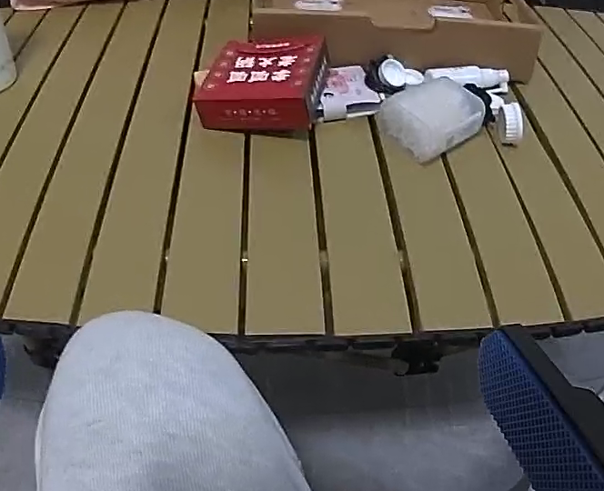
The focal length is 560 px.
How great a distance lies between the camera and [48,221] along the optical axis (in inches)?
16.26

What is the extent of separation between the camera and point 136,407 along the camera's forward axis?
0.799ft

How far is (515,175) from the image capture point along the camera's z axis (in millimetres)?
468

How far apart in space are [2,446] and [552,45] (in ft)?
3.235

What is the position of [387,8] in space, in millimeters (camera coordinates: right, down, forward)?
(114, -293, 655)

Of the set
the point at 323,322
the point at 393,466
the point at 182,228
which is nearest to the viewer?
the point at 323,322

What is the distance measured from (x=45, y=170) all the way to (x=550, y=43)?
0.603 metres

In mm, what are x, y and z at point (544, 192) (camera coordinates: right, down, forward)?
(212, -40, 455)

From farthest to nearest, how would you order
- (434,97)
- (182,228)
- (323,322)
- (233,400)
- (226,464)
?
(434,97)
(182,228)
(323,322)
(233,400)
(226,464)

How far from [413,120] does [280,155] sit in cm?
11.7

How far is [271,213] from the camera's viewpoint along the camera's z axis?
0.428 m

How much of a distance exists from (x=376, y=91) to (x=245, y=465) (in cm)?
37.5

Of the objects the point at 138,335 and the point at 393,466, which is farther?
the point at 393,466

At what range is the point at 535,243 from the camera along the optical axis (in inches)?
16.39

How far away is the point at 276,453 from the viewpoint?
26.6cm

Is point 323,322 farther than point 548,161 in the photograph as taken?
No

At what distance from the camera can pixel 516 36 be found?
51.6cm

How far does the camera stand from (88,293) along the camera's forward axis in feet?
1.222

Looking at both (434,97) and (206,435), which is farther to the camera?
(434,97)

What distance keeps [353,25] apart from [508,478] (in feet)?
2.181

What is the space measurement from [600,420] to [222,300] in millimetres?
314

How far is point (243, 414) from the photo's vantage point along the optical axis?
0.265m

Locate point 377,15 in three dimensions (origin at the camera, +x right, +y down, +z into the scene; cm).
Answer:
(9.8, -27.8, 64.2)
